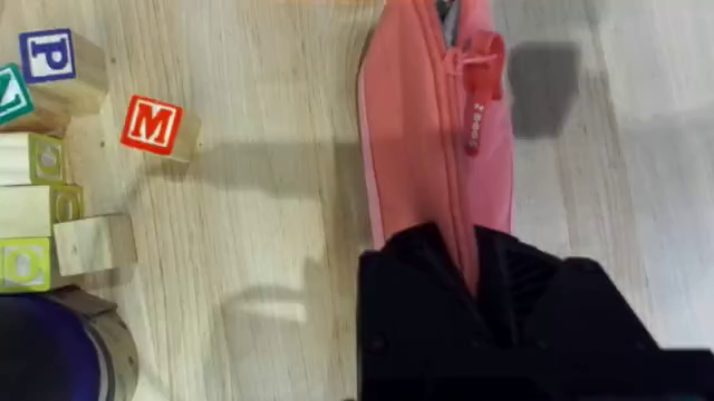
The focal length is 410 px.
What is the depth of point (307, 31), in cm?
26.2
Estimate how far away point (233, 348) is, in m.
0.257
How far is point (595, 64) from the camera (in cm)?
26.6
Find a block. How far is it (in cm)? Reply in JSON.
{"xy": [162, 128], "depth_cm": 22.8}
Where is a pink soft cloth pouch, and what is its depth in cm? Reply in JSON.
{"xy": [435, 117], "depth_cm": 17.8}
